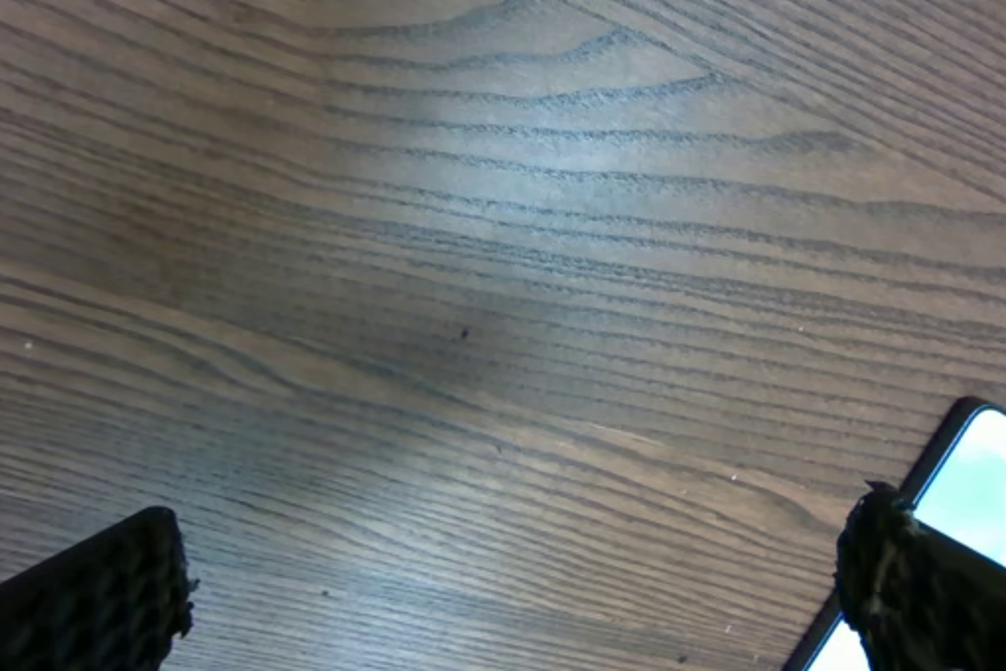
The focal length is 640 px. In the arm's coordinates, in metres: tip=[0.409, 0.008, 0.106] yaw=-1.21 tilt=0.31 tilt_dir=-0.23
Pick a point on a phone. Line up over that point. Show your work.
Phone: at (1001, 486)
Where the gripper would land: (433, 352)
Gap right in the picture ~ 0.216 m
Gap up in the picture ~ -0.058 m
Picture right, in the arm's axes = (cos(yaw), sin(yaw)) = (cos(-1.21), sin(-1.21)) = (0.353, -0.936)
Picture up, in the arm's axes = (-sin(yaw), cos(yaw)) = (0.936, 0.353)
Move = gap right * picture right + gap up * picture up = 0.216 * (0.353, -0.936) + (-0.058) * (0.936, 0.353) = (0.022, -0.223) m
Target = tip + move = (0.409, 0.008) + (0.022, -0.223) = (0.431, -0.215) m
Distance to move = sqrt(0.022**2 + (-0.223)**2) = 0.224 m
Lined up to begin with (within 0.02 m)? 0.224 >= 0.02, so no
